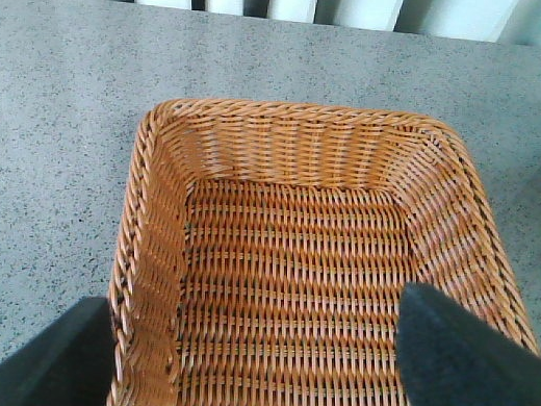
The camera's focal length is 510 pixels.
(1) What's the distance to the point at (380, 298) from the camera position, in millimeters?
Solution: 365 mm
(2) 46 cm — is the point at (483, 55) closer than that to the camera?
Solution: no
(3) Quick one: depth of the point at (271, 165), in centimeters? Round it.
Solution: 41 cm
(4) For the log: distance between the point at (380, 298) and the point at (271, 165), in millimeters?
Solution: 133 mm
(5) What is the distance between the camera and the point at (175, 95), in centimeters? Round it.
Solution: 48 cm
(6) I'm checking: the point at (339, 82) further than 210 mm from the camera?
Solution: yes
